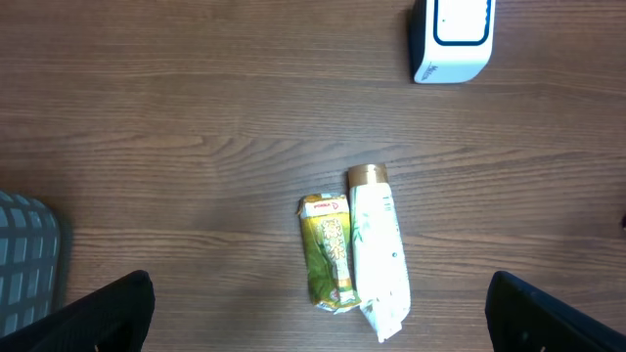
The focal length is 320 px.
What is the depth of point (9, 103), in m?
0.41
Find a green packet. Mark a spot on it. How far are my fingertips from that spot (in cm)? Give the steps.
Where the fingertips would meet: pixel (311, 289), depth ≈ 9.5 cm
Green packet: pixel (325, 209), depth ≈ 37.4 cm
Ahead = object depth − fingertip depth = 37.4 − 9.5 = 27.9 cm
Right of the fingertips ≈ 1.3 cm
Down from the fingertips ≈ 0.4 cm
Total distance = √(ahead² + right² + down²) = √(27.9² + 1.3² + 0.4²) = 27.9 cm
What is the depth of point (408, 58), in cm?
45.5
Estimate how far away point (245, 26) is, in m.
0.44
